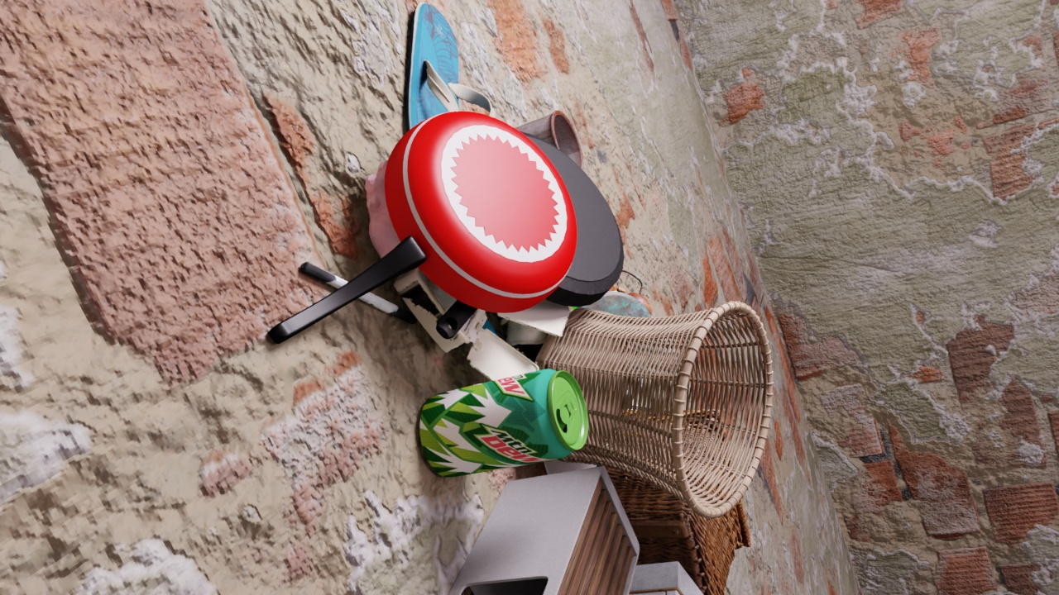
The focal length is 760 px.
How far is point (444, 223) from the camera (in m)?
0.653
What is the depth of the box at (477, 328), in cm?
79.7
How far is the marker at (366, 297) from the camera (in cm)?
68.9
